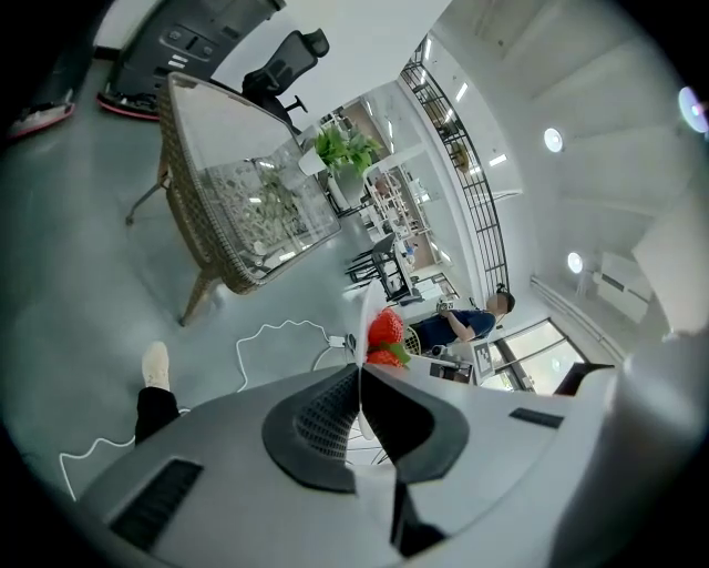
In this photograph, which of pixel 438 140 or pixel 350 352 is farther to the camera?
pixel 438 140

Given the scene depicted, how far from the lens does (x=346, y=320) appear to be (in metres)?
1.864

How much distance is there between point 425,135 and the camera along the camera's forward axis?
341.1 cm

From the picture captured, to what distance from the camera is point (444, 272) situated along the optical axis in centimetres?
525.0

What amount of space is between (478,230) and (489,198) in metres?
1.042

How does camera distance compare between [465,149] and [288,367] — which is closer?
[288,367]

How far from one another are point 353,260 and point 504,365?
467.2 cm

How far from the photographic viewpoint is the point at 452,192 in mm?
3805

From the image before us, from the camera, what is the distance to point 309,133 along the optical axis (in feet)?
8.874

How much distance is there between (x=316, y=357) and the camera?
1227 mm

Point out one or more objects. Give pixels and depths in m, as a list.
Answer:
- strawberries (383,333): 0.137 m

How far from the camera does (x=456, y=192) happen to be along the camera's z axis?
3726mm

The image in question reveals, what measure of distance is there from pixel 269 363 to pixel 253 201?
88.2 centimetres

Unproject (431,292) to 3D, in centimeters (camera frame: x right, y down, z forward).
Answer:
(244.6, 29.1, 520.9)

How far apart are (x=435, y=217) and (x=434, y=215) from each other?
75 millimetres

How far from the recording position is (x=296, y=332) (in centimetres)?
115.2

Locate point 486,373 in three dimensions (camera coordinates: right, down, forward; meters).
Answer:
(0.203, 0.141, 0.204)

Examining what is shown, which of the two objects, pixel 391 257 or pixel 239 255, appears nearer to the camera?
pixel 239 255
